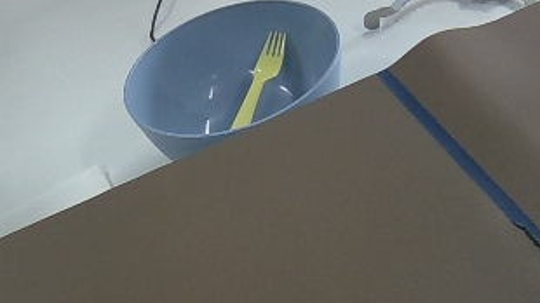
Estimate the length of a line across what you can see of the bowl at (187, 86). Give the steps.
Actual span ~ 19.3 cm
Opposite edges: (131, 115), (332, 22)
Span in pixels = sqrt((332 - 131)**2 + (115 - 22)**2) = 221 px
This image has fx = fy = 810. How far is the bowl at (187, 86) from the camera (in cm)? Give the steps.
Distance = focal length * actual span / span in pixels = 810 * 19.3 / 221 = 70.7 cm
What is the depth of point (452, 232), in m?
0.500
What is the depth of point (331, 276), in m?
0.502
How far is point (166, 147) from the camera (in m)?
0.670
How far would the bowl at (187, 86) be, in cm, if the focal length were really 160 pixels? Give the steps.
Distance = focal length * actual span / span in pixels = 160 * 19.3 / 221 = 14.0 cm
